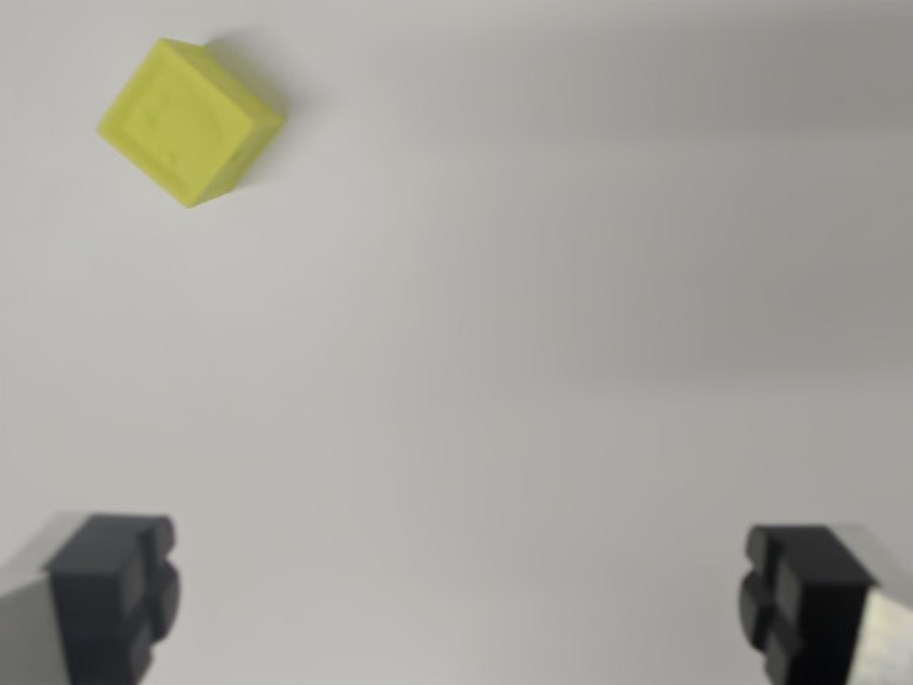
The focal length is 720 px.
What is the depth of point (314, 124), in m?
0.380
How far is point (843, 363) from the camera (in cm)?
40.6
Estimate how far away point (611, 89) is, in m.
0.368
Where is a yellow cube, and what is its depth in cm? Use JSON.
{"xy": [190, 122], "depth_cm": 33.4}
